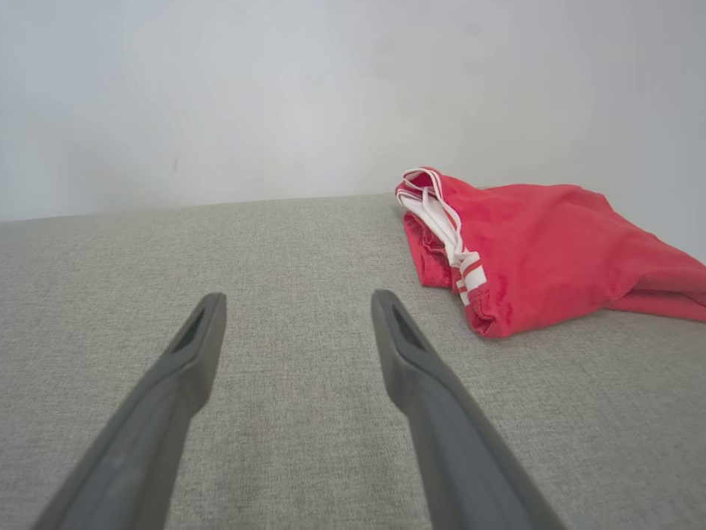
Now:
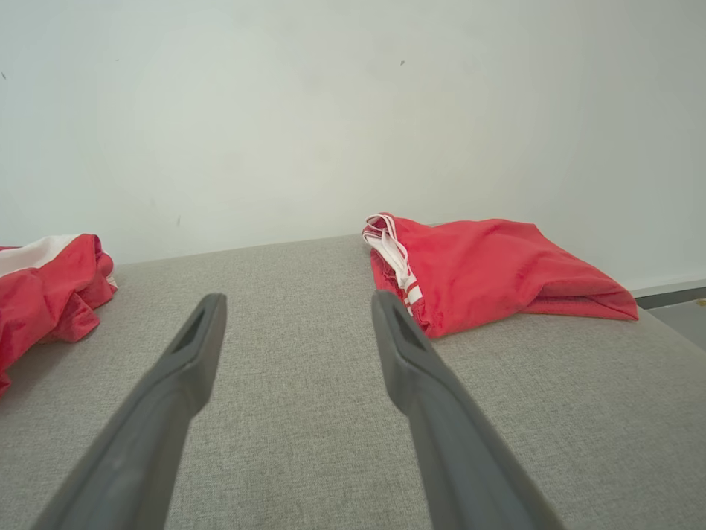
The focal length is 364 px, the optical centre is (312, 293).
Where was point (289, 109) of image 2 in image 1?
[311, 35]
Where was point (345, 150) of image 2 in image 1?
[374, 92]
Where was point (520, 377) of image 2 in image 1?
[614, 401]
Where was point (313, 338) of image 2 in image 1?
[334, 325]
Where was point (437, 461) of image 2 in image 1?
on the gripper
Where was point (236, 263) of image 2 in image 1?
[238, 220]
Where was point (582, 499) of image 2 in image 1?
out of view
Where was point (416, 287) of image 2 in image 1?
[478, 268]
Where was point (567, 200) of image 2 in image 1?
[620, 173]
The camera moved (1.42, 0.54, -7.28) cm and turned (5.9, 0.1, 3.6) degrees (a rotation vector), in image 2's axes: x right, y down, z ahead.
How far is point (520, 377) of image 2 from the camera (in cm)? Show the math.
Match in image 1: (614, 401)
Lens distortion: small
Corrected for the turn = (614, 401) rotated by (-5.9, -0.1, -3.6) degrees = (631, 423)
Parallax in x = 631 - 520 = 111 px
Pixels from centre = 631 - 312 = 319 px
Depth = (focal length · move right - pixels from centre · move ahead) / parallax = (364 · 1.42 - 319 · (-7.28)) / 111 = (516.88 - (-2322.32)) / 111 = 2839.2 / 111 = 25.6 cm
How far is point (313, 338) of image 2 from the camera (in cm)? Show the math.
Match in image 1: (334, 325)
Lens distortion: small
Corrected for the turn = (334, 325) rotated by (-5.9, -0.1, -3.6) degrees = (337, 362)
Parallax in x = 337 - 313 = 24 px
Pixels from centre = 337 - 312 = 25 px
Depth = (focal length · move right - pixels from centre · move ahead) / parallax = (364 · 1.42 - 25 · (-7.28)) / 24 = (516.88 - (-182)) / 24 = 698.88 / 24 = 29.1 cm
